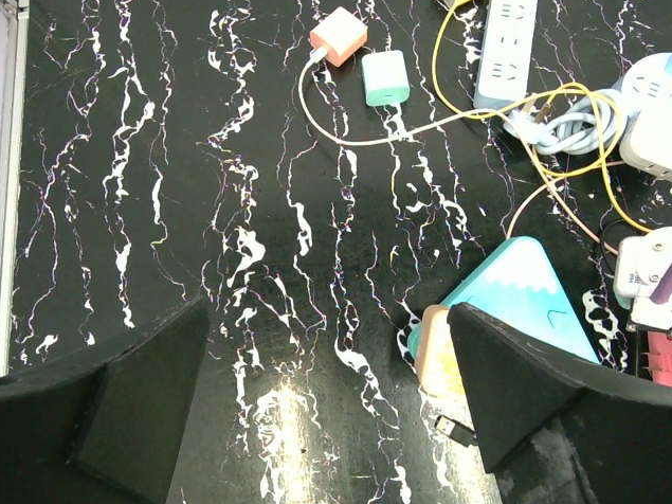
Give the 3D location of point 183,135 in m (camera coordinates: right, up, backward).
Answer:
(-0.158, 0.121, -0.428)

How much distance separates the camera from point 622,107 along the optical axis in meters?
0.344

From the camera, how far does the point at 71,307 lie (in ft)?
1.275

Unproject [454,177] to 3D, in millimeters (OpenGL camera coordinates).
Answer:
(114, 72, -395)

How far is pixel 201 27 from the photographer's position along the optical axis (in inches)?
18.15

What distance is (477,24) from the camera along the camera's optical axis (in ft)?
1.434

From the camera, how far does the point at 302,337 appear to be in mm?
367

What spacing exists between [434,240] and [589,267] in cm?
13.9

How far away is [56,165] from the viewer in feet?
1.407

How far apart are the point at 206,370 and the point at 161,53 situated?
34.7 cm

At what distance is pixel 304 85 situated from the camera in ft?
1.420

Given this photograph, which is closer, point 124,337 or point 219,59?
point 124,337

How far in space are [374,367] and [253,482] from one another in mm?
138

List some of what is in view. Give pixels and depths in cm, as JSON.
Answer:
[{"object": "strip", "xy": [509, 45], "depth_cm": 39.6}]

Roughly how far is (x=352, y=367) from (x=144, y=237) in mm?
236

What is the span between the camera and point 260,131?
0.422 metres

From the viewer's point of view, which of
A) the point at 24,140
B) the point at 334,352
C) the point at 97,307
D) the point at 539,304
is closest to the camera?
the point at 539,304

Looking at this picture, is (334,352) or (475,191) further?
(475,191)
